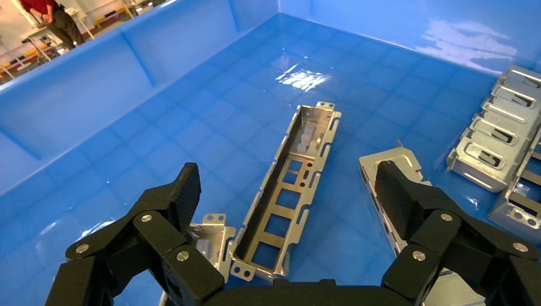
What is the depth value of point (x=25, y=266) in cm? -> approximately 20 centimeters
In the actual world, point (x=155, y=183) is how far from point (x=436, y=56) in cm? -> approximately 29 centimeters
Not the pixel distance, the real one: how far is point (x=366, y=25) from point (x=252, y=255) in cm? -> approximately 27 centimeters
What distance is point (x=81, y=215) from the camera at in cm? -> approximately 22 centimeters
